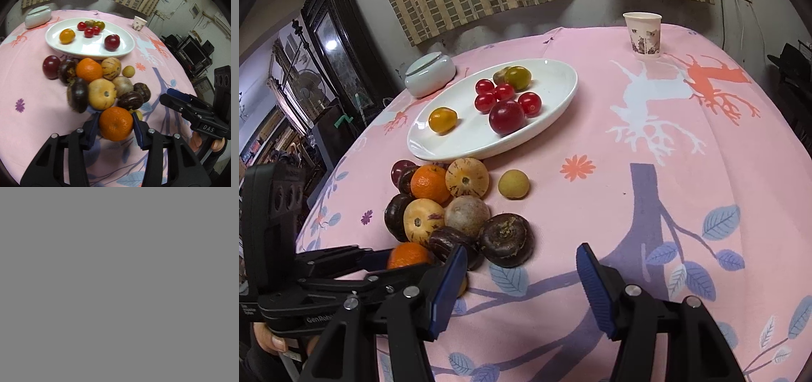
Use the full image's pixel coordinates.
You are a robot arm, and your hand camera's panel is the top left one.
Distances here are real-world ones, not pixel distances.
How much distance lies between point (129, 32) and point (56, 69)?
0.366 metres

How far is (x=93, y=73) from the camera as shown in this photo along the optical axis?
127mm

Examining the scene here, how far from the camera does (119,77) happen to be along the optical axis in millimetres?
149

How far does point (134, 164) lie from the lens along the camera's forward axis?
0.349 feet

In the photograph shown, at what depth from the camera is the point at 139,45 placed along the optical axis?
0.307 m

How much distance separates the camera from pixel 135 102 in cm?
13.1

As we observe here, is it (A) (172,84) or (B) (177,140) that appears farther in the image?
(A) (172,84)

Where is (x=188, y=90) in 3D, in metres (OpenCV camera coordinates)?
(0.307, -0.005, 0.282)

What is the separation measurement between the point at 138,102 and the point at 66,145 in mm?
114

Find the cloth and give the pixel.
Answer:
(25,86)

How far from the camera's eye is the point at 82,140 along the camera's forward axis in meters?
0.066

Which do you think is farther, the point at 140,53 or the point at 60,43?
the point at 140,53

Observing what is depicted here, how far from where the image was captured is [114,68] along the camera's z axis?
0.149 metres

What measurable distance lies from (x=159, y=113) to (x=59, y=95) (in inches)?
7.92

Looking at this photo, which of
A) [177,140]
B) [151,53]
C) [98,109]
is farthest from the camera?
[151,53]

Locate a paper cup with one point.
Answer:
(138, 23)

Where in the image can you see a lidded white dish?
(38, 16)

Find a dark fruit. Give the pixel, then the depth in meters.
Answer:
(130, 101), 0.128 meters

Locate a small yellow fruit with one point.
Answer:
(137,114)

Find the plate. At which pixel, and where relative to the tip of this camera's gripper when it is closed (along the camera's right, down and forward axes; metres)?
(124, 47), offset (0.025, -0.160, 0.102)

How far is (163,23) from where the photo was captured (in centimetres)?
86.7

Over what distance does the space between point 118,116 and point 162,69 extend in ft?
0.860

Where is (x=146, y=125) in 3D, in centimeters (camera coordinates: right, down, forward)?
(3.4, 3.8, 8.9)
